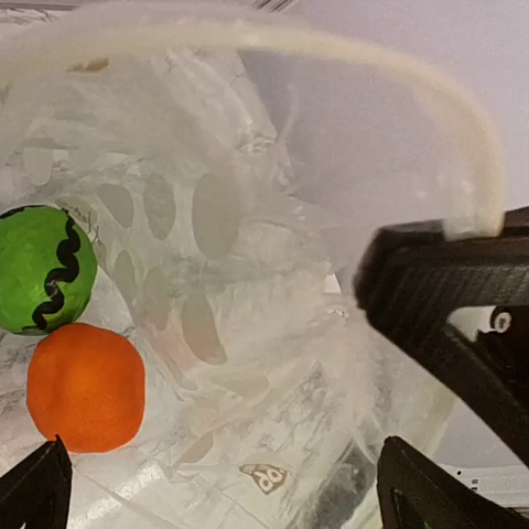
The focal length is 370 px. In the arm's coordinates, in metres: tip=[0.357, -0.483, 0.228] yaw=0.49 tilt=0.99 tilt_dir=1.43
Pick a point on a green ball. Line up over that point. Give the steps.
Green ball: at (34, 270)
Going straight down, the gripper lands at: (81, 426)
Offset right in the picture ≈ -0.031 m
Offset up in the picture ≈ 0.079 m
Picture right, in the arm's axes = (cos(yaw), sin(yaw)) = (cos(0.49), sin(0.49)) = (0.882, 0.471)
Picture up, in the arm's axes = (-sin(yaw), cos(yaw)) = (-0.471, 0.882)
Move = offset right × picture right + offset up × picture up = -0.031 × (0.882, 0.471) + 0.079 × (-0.471, 0.882) = (-0.065, 0.055) m
New position = tip + move = (0.357, -0.483) + (-0.065, 0.055) = (0.292, -0.428) m
Length of the move = √((-0.065)² + 0.055²) = 0.085 m
Lined up already (within 0.02 m)? 0.085 ≥ 0.02, so no
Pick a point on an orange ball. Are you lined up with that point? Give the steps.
Orange ball: at (86, 379)
Going straight down, the gripper lands at: (81, 426)
Offset right in the picture ≈ 0.001 m
Offset up in the picture ≈ 0.025 m
Picture right, in the arm's axes = (cos(yaw), sin(yaw)) = (cos(0.49), sin(0.49)) = (0.882, 0.471)
Picture up, in the arm's axes = (-sin(yaw), cos(yaw)) = (-0.471, 0.882)
Move = offset right × picture right + offset up × picture up = 0.001 × (0.882, 0.471) + 0.025 × (-0.471, 0.882) = (-0.011, 0.023) m
New position = tip + move = (0.357, -0.483) + (-0.011, 0.023) = (0.346, -0.460) m
Length of the move = √((-0.011)² + 0.023²) = 0.025 m
Lined up (within 0.02 m)? 0.025 ≥ 0.02, so no
